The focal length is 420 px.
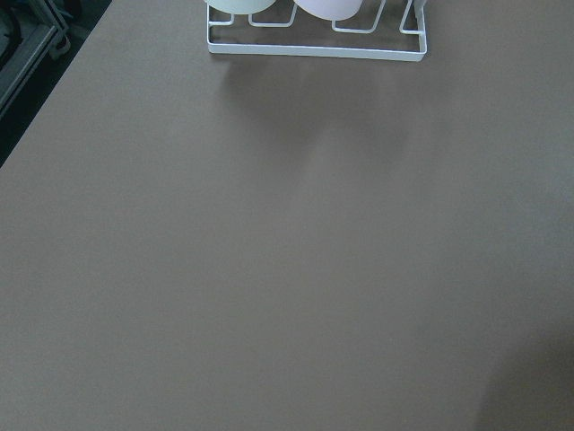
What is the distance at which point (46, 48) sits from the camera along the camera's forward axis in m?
1.236

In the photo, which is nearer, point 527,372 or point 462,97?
point 527,372

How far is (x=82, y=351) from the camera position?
1.152 feet

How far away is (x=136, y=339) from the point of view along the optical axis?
0.357 metres

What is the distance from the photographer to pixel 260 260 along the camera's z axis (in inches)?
15.07

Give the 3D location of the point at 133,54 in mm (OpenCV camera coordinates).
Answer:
(-155, -164, 418)

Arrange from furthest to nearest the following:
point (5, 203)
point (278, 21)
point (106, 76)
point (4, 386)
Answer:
point (278, 21) → point (106, 76) → point (5, 203) → point (4, 386)

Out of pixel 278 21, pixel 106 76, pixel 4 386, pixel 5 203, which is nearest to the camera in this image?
pixel 4 386

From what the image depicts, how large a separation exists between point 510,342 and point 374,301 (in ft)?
0.438

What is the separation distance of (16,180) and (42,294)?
108 millimetres

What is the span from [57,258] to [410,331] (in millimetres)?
322

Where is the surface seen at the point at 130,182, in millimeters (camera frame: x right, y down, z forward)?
(-146, -33, 388)

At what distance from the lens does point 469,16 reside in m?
0.468

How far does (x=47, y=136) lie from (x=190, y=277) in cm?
19.0

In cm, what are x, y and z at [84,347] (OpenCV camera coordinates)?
(-17.1, 10.9, 35.2)

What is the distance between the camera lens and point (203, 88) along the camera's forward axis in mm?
417

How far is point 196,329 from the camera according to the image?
364 mm

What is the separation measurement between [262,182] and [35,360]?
0.809 ft

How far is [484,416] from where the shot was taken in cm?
36.9

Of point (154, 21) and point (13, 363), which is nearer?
point (13, 363)

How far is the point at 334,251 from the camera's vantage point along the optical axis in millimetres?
391

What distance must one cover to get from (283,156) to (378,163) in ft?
0.312

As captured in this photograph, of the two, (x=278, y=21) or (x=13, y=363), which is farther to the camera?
(x=278, y=21)
